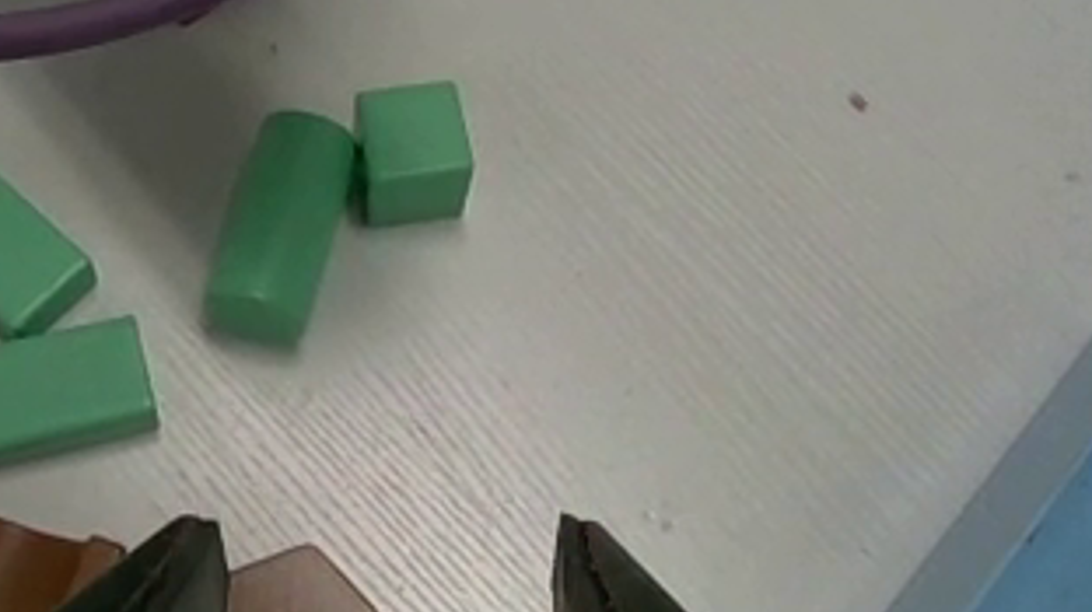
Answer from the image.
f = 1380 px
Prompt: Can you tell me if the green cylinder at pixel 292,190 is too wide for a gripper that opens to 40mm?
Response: no

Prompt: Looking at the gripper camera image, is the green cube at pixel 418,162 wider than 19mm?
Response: yes

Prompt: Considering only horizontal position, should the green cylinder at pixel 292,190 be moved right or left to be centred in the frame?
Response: right

